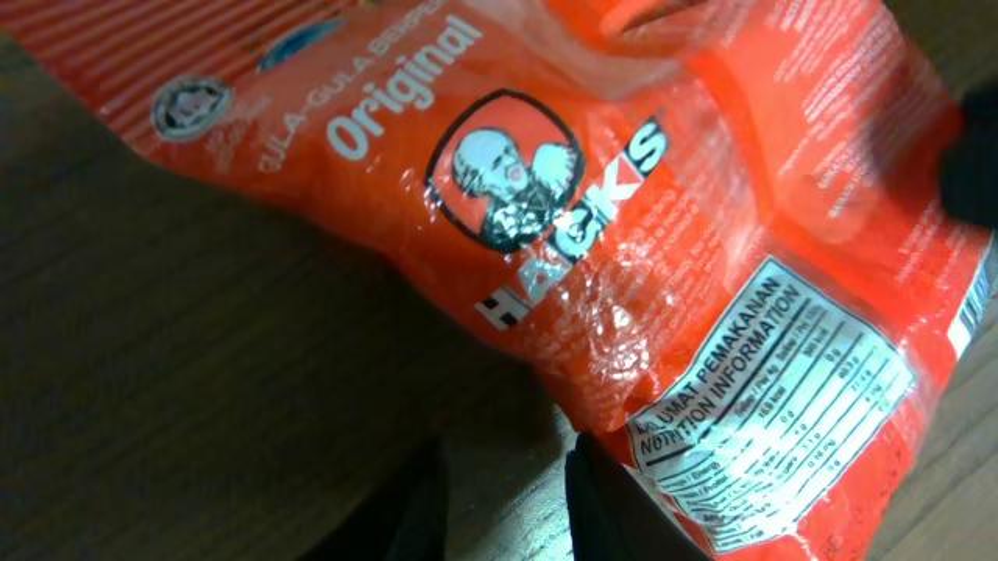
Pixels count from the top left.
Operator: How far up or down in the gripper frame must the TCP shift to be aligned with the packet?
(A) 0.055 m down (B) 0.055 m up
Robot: (B) 0.055 m up
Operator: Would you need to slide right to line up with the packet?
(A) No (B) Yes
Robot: (B) Yes
